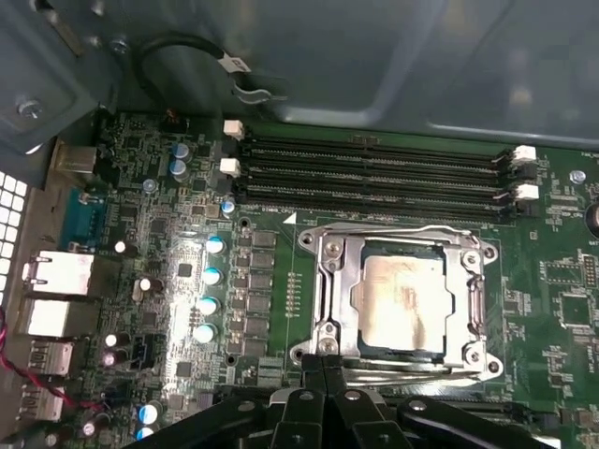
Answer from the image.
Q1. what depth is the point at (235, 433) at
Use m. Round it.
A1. 0.10m

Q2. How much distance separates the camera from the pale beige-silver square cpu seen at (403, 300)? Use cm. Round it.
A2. 18cm

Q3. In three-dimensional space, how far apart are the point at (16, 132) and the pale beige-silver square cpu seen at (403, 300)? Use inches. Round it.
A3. 7in

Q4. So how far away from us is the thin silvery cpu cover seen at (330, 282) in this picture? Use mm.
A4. 179mm

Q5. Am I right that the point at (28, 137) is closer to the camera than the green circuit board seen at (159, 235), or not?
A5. Yes

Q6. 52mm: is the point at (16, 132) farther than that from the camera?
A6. Yes

